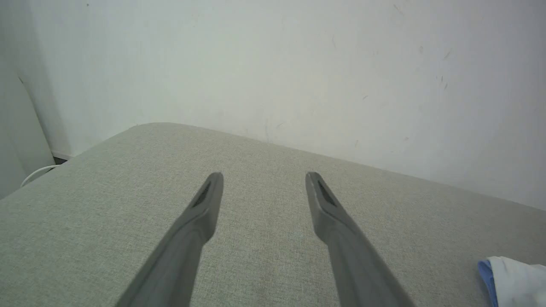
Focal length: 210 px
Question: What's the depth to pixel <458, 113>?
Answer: around 513 mm

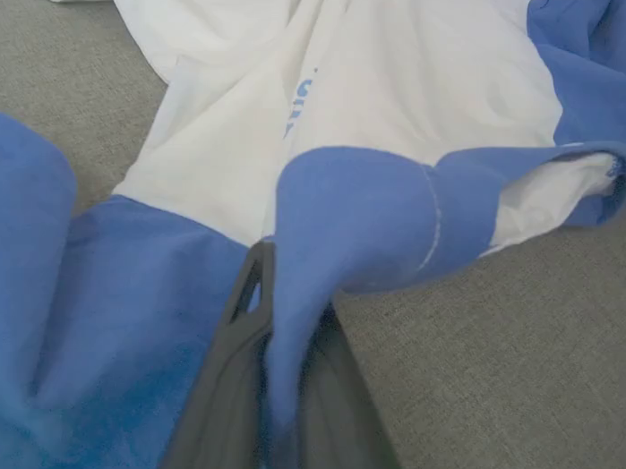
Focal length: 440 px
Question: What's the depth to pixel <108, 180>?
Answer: around 174 mm

